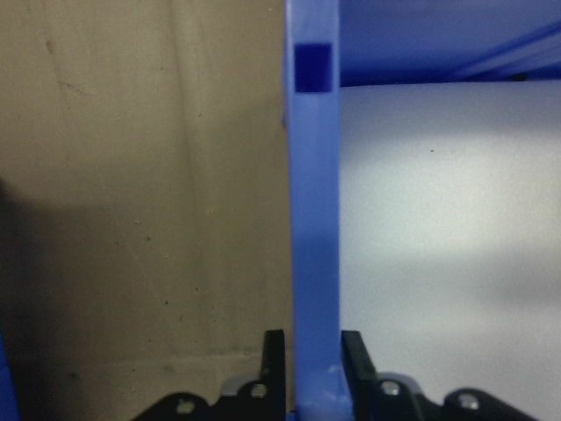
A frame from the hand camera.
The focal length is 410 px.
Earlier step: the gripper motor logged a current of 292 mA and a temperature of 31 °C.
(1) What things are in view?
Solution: Blue plastic walls, a brown surface, a pale surface, black gripper fingers
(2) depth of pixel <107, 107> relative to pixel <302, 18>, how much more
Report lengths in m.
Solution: 0.133
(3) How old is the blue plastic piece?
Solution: I can't tell its age from a photo.
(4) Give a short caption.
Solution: Gripper at a blue plastic edge
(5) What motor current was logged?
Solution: The logged motor current was 292 mA.
